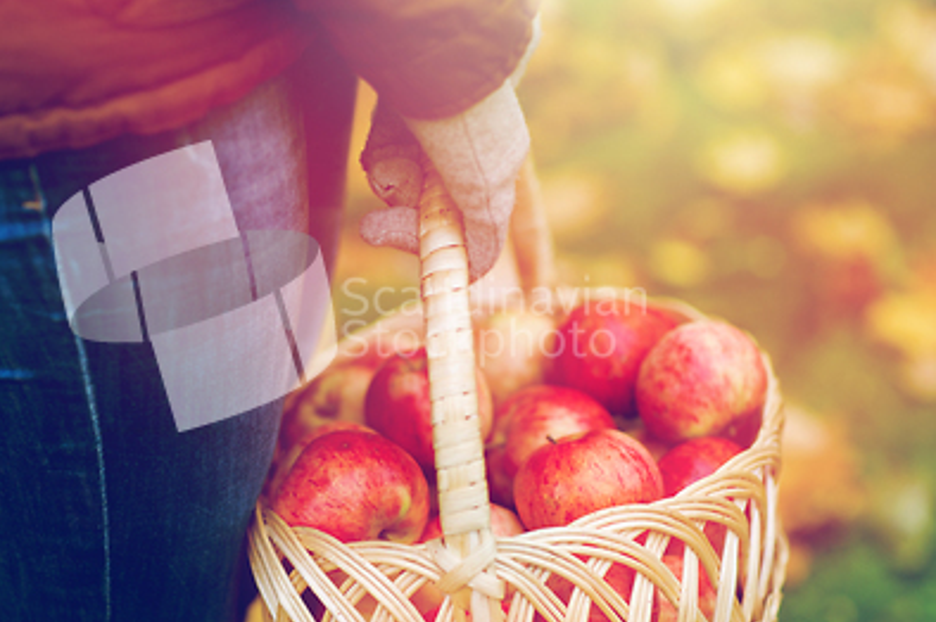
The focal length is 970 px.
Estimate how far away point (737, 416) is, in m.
0.591
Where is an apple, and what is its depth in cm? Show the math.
Position in the image: (355, 490)
Edge pixels: (283, 480), (426, 499)
Size in the image = sqrt((426 - 283)^2 + (499 - 480)^2) = 144 px
Real size ≈ 7.7 cm
Distance from the camera = focal length * real size / size in the image = 970 * 7.7 / 144 = 51.9 cm
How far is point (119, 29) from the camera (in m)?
0.358
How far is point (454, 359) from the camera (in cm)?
44.6
